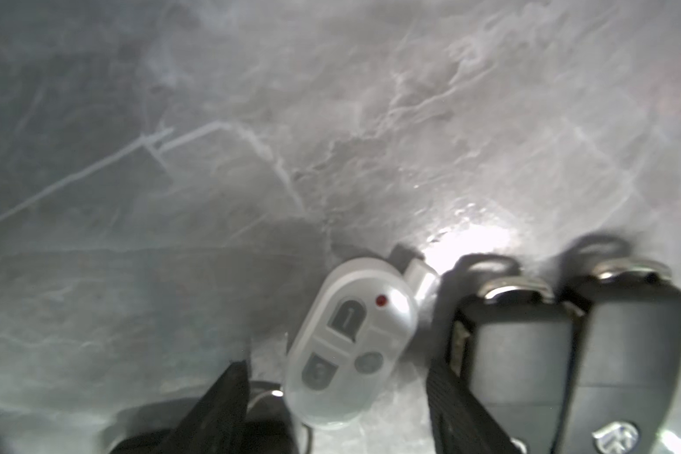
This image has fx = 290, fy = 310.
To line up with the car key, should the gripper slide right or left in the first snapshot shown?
right

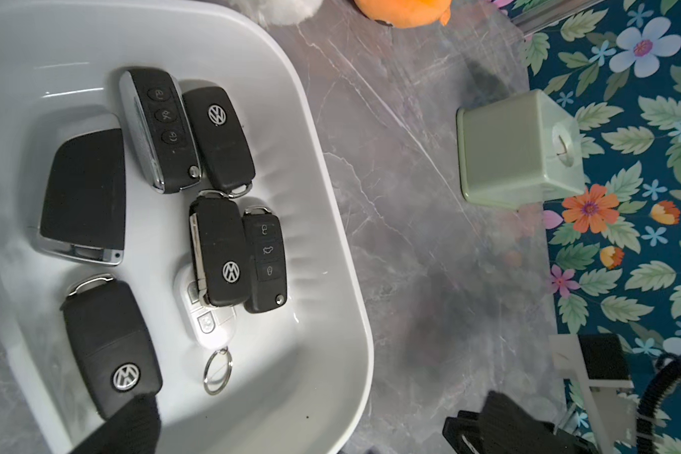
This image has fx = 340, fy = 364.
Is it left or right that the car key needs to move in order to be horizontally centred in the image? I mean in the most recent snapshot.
right

